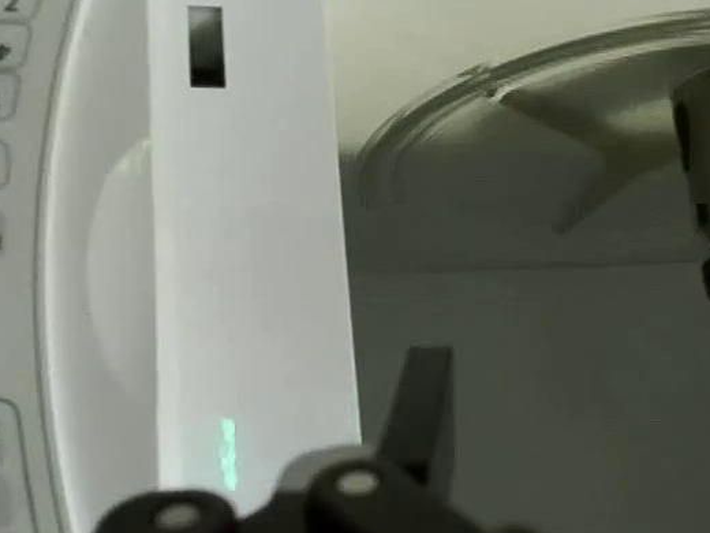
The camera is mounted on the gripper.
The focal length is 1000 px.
> If you measured straight from the point at (619, 93) to the turntable near (587, 108) with a ruler, what would you get? [m]
Just about 0.017m.
> What's the camera's distance to the turntable near (587, 108)? [m]
Roughly 0.413m from the viewpoint.
> What is the true 3D distance from the point at (38, 499) to the point at (273, 153)? [m]
The distance is about 0.106m.
> What's the 3D distance the point at (30, 294) to the point at (342, 372)? [m]
Just about 0.075m.
